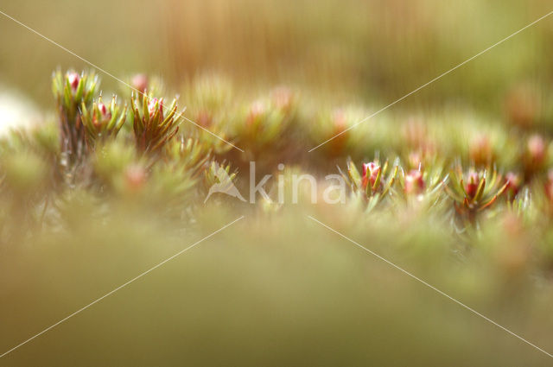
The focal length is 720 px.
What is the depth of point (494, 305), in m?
0.134
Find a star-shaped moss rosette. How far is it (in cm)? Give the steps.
Location: (71, 106)
Opposite edges: (72, 160), (74, 72)
Apparent size = √((74 − 72)² + (160 − 72)²) = 88 px
Real size ≈ 1.9 cm
Depth = focal length × real size ÷ apparent size = 720 × 1.9 ÷ 88 = 15.5 cm
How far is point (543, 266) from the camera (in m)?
0.150
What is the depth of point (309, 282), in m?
0.126
